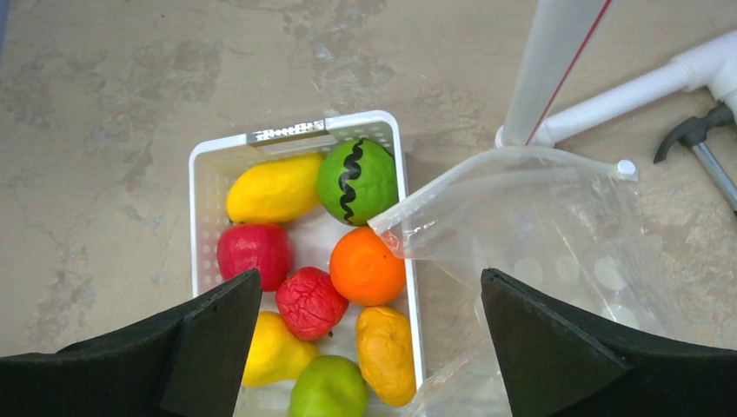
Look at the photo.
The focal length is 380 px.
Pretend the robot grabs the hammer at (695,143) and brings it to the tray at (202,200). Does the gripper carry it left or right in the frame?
left
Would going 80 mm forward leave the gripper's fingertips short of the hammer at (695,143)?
yes
